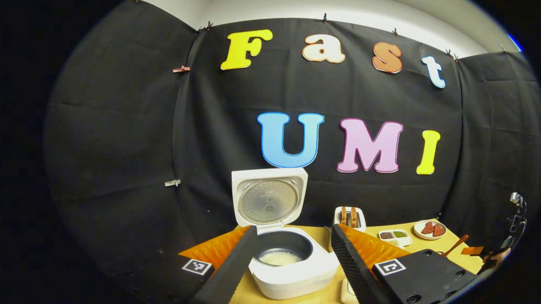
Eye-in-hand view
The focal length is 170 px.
How much more depth does the spot at [198, 75] have than the spot at [389, 64]? Answer in a sentence.
With the spot at [389, 64] set to zero depth, the spot at [198, 75] sits at 229 mm.
How much more depth does the spot at [186, 232] have than the spot at [339, 159]? Answer in a sentence.
With the spot at [339, 159] set to zero depth, the spot at [186, 232] sits at 125 mm.
Check whether the distance from the camera to the spot at [327, 210] is below 1000 mm. Answer yes or no.
Yes.
